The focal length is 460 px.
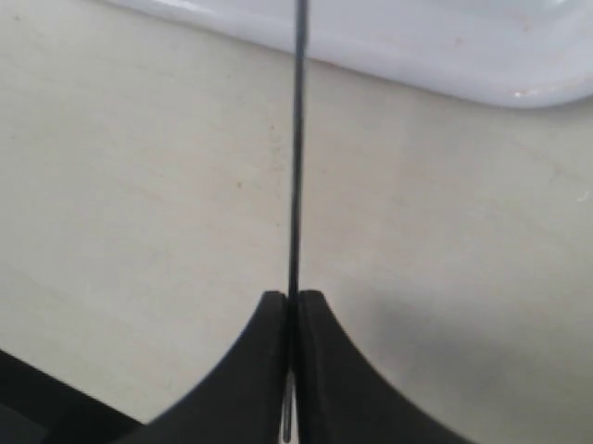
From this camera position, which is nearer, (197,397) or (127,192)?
(197,397)

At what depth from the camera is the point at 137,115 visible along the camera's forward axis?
0.478 ft

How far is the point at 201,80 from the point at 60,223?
0.078 meters

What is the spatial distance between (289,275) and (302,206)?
0.023m

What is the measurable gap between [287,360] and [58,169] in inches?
4.38

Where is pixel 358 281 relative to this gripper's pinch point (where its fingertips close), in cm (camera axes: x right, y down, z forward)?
(2.0, -0.7, 2.1)

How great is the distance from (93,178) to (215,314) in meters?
0.063

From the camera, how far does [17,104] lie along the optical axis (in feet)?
0.513

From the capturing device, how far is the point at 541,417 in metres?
0.137

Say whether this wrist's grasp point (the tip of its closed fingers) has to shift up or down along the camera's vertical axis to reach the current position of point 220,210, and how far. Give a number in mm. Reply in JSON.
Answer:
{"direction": "up", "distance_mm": 29}

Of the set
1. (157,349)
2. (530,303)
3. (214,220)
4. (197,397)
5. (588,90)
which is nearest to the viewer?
(197,397)

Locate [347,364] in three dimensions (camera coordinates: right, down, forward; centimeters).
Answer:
(0.9, 2.9, 8.2)

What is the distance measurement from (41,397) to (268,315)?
153mm

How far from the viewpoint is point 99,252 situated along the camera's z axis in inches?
6.52

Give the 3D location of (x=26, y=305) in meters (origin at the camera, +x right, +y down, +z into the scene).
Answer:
(-0.107, 0.041, 0.183)

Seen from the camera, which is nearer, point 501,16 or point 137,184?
point 501,16

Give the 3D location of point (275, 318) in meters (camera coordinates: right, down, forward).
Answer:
(-0.004, 0.025, 0.098)

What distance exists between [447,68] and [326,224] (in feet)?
0.180

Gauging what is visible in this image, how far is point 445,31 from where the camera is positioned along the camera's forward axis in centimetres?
11.3

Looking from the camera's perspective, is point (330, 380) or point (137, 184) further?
point (137, 184)

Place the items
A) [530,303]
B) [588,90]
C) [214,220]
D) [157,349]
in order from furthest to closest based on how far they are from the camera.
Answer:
[157,349], [214,220], [530,303], [588,90]

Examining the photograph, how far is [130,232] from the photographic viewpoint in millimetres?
160

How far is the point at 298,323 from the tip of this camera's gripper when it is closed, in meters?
0.023

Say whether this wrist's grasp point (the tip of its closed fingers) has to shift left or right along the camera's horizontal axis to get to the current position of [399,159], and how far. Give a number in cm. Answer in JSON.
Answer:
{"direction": "right", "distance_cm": 3.0}

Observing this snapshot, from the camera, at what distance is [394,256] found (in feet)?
0.445

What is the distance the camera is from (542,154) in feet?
0.380

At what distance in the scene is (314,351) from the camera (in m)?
0.086
